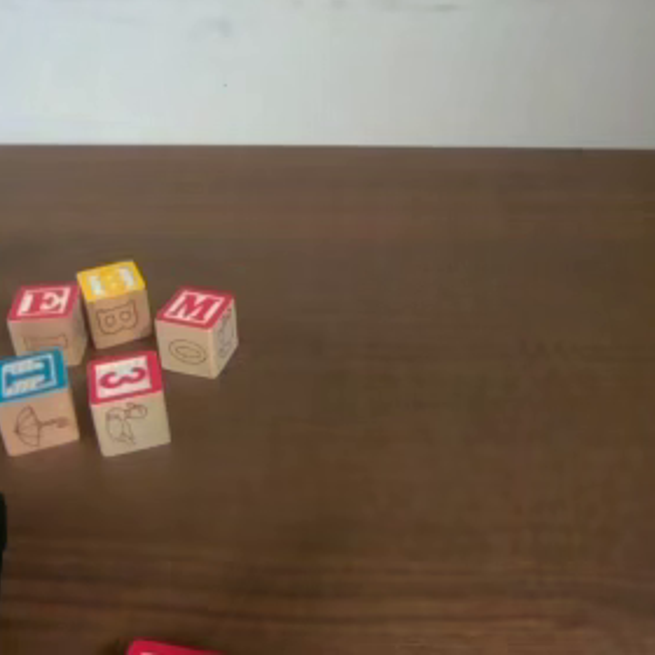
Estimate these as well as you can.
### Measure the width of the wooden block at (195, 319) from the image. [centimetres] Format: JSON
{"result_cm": 3.7}

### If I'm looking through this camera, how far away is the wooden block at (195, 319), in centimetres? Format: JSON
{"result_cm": 36.7}

